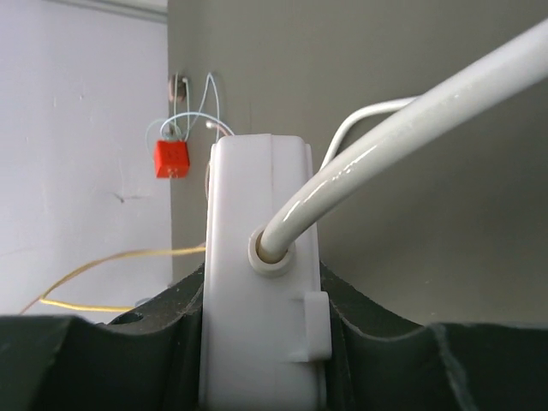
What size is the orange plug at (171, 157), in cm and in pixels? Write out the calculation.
Real size ~ 7.3 cm
Edge pixels: (171, 141), (171, 177)
Size in pixels = 177 - 141 = 36 px
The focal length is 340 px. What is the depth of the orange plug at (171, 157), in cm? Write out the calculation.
Distance = focal length * real size / size in pixels = 340 * 7.3 / 36 = 68.9 cm
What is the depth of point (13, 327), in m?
0.033
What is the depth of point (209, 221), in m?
0.094
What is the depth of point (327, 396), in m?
0.083
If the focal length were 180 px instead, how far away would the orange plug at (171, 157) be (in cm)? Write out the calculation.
Distance = focal length * real size / size in pixels = 180 * 7.3 / 36 = 36.5 cm
